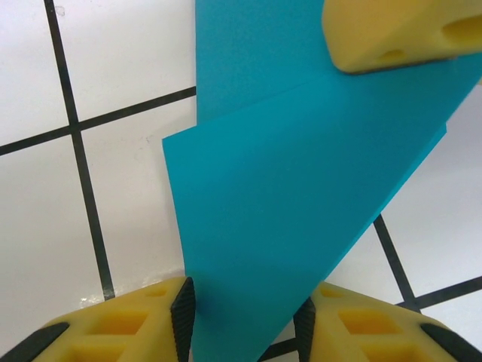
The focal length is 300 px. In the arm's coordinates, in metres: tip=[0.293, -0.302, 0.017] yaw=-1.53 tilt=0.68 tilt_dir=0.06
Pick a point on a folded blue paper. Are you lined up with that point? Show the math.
Folded blue paper: pixel (301, 188)
Where the gripper would land, going straight down: (244, 291)
Error right in the image ~ 0.016 m
Error up in the image ~ 0.030 m
Image right, in the arm's axes = (cos(yaw), sin(yaw)) = (cos(-1.53), sin(-1.53)) = (0.041, -0.999)
Image up, in the arm's axes = (-sin(yaw), cos(yaw)) = (0.999, 0.041)
Move = error right * image right + error up * image up = 0.016 * (0.041, -0.999) + 0.030 * (0.999, 0.041) = (0.031, -0.015) m
New position = tip + move = (0.293, -0.302) + (0.031, -0.015) = (0.324, -0.317) m
Distance to move = sqrt(0.031**2 + (-0.015)**2) = 0.034 m
Lined up (within 0.02 m)? 0.034 >= 0.02, so no
